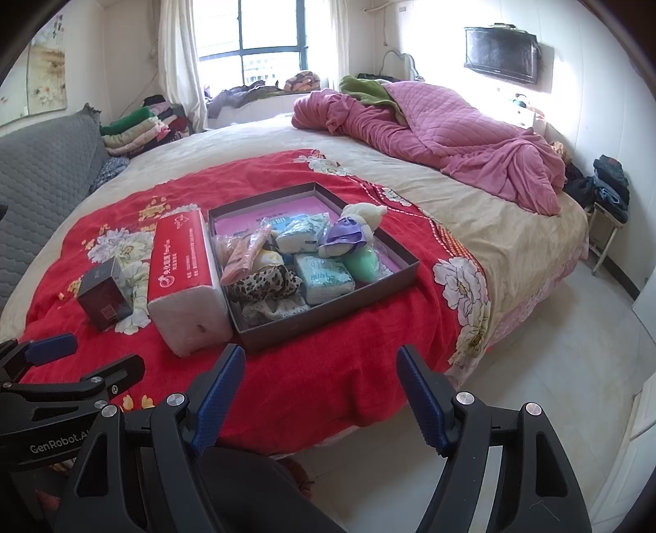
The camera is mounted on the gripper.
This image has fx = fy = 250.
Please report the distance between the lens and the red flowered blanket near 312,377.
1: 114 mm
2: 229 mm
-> 2: 229 mm
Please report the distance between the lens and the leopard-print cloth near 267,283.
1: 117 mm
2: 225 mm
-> 2: 225 mm
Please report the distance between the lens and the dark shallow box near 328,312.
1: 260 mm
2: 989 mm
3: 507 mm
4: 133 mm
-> 1: 260 mm
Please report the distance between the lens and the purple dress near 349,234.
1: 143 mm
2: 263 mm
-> 2: 263 mm
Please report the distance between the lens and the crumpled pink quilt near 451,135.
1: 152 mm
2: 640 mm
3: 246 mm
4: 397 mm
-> 2: 640 mm
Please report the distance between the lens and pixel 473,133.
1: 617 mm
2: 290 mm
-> 1: 617 mm
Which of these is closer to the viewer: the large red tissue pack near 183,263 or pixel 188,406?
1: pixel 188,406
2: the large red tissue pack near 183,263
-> 1: pixel 188,406
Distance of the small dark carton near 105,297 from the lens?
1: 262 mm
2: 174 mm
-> 1: 262 mm
